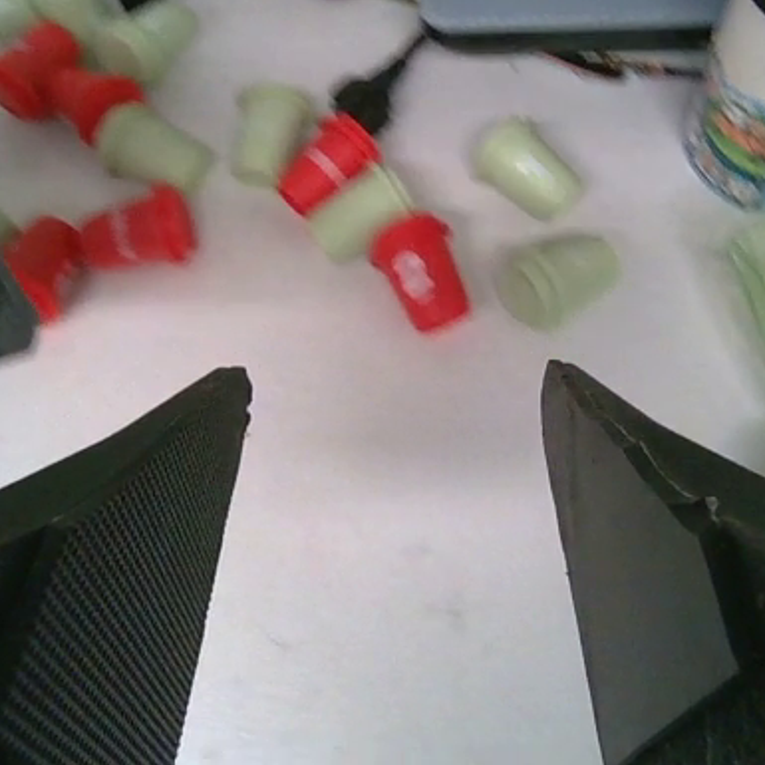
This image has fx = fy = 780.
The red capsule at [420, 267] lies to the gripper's right.
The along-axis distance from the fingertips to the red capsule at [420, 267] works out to 5.0 inches.
